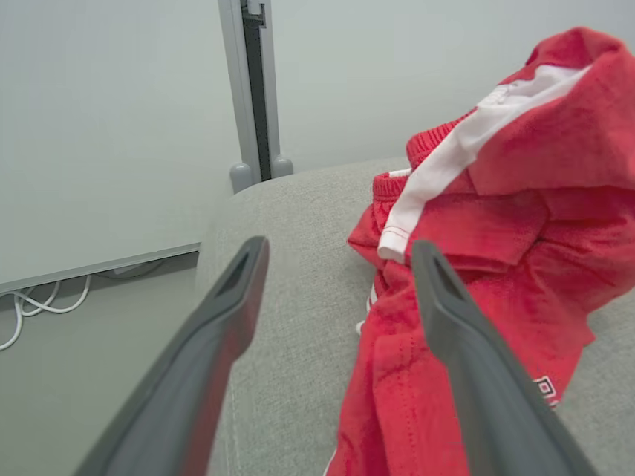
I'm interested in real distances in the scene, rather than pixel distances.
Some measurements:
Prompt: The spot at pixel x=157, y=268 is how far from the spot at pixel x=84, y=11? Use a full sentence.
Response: The spot at pixel x=84, y=11 and the spot at pixel x=157, y=268 are 500 mm apart.

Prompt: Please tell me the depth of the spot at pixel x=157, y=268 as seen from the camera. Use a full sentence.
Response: The z-distance from the camera to the spot at pixel x=157, y=268 is 820 mm.

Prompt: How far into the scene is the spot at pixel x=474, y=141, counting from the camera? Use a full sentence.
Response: Seen from the camera, the spot at pixel x=474, y=141 lies at a depth of 171 mm.

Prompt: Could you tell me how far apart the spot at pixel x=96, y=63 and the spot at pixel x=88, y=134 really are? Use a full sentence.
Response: The distance separating the spot at pixel x=96, y=63 and the spot at pixel x=88, y=134 is roughly 111 mm.

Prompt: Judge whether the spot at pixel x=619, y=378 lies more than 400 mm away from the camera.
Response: No

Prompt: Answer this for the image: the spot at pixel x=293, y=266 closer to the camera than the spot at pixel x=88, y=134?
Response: Yes

